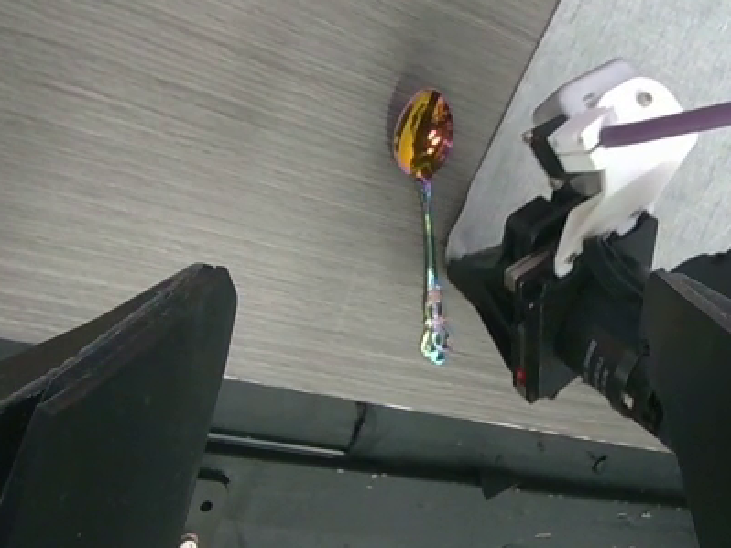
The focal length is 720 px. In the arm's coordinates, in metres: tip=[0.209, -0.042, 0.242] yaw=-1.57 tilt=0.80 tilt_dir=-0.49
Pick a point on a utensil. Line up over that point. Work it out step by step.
Utensil: at (422, 142)
Spot straight below the gripper: (236, 150)
Gap right in the picture ≈ 0.090 m
Gap up in the picture ≈ 0.001 m
Picture right, in the arm's axes = (cos(yaw), sin(yaw)) = (cos(-1.57), sin(-1.57)) = (0.001, -1.000)
Picture up, in the arm's axes = (-sin(yaw), cos(yaw)) = (1.000, 0.001)
Move = gap right × picture right + gap up × picture up = 0.090 × (0.001, -1.000) + 0.001 × (1.000, 0.001) = (0.001, -0.090) m
Goal = tip + move = (0.209, -0.042) + (0.001, -0.090) = (0.210, -0.132) m
Length of the move = √(0.001² + (-0.090)²) = 0.090 m
Already lined up (within 0.02 m)? 0.090 ≥ 0.02, so no
